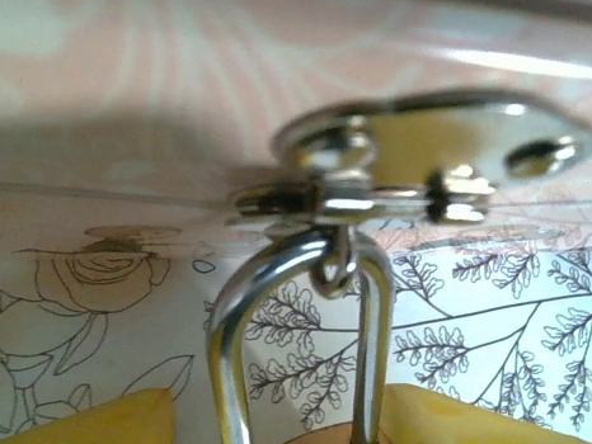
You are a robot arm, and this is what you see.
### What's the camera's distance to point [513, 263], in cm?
12.8 centimetres

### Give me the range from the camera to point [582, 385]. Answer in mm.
127 millimetres

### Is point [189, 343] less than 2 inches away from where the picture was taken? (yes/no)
No

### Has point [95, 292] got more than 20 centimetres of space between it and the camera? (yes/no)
No

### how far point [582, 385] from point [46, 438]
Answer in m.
0.123 metres

